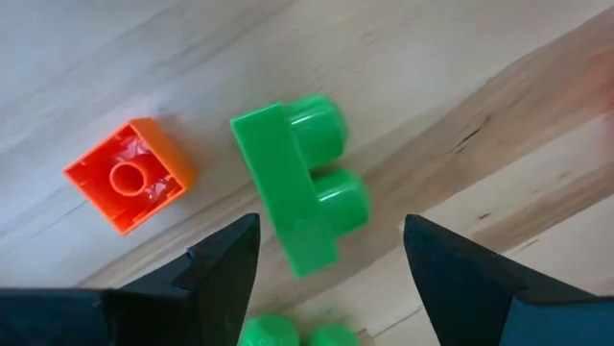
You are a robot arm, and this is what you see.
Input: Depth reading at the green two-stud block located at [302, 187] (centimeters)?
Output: 11
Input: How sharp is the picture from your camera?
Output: The picture is rather soft and slightly blurry.
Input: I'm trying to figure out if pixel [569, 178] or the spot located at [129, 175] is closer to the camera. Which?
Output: spot located at [129, 175]
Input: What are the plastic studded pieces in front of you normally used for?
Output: Building toy structures
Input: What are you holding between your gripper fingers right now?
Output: Nothing
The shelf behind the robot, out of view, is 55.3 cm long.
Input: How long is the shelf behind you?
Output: 55.3 cm
